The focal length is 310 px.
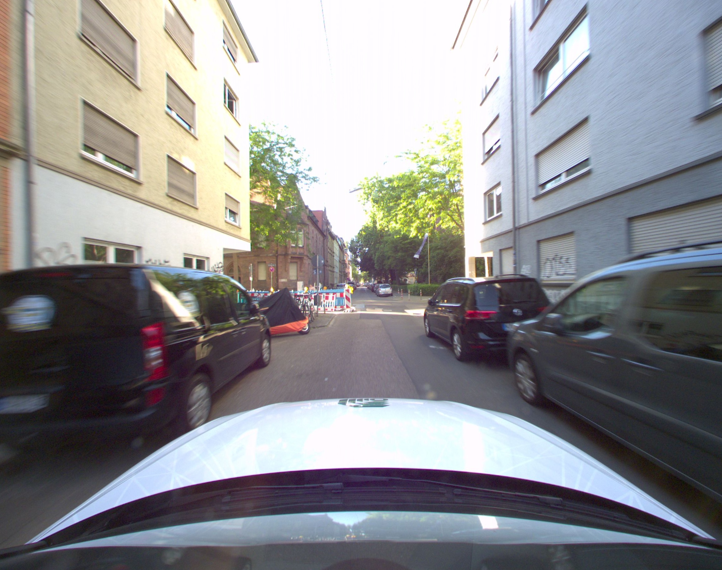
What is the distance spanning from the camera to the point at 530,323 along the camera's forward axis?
380 centimetres

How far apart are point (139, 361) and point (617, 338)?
3.95 meters

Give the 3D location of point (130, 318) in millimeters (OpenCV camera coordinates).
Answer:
(-2014, 289, 2649)

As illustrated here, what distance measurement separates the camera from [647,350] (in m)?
2.21

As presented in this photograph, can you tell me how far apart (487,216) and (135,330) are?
1430 centimetres

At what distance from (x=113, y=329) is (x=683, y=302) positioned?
4243 millimetres

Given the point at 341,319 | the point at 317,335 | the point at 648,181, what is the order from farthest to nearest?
the point at 341,319 → the point at 317,335 → the point at 648,181

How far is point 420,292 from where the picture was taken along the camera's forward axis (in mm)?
26873

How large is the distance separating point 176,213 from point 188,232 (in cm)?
99

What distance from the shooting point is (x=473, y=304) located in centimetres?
556

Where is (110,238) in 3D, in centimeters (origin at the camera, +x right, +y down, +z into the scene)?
(-638, -117, 773)

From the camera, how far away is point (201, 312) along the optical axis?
10.9ft

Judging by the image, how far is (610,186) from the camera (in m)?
6.93

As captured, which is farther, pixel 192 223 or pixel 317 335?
pixel 192 223

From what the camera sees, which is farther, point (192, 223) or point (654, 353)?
point (192, 223)

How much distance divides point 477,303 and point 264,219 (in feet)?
72.9

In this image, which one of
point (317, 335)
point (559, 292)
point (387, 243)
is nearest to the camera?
point (559, 292)

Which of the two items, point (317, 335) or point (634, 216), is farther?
point (317, 335)

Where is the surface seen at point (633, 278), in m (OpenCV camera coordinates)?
(2.15, -0.05, 2.42)

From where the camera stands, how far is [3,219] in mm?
5362

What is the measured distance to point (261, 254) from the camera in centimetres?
3283

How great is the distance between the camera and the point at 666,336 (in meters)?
2.08

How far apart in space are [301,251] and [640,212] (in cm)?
3001
